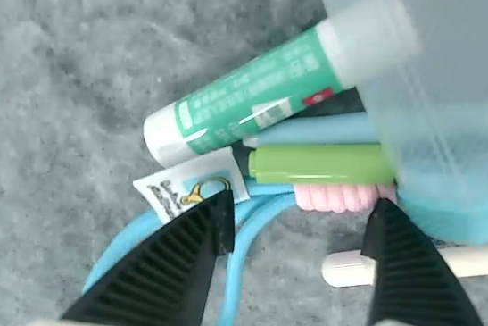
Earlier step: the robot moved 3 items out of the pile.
Input: Could you estimate how far the glue stick seen at x=272, y=96 is from the camera? (in centimetres) Digits only.
Output: 11.8
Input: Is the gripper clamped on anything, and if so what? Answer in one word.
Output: Nothing
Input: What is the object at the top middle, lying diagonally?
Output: A green and white tube
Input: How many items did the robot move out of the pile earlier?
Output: The robot moved 3 items out of the pile.
Input: With the gripper opened to 3 cm, will the glue stick seen at x=272, y=96 fit between the fingers? Return a boolean.
Output: true
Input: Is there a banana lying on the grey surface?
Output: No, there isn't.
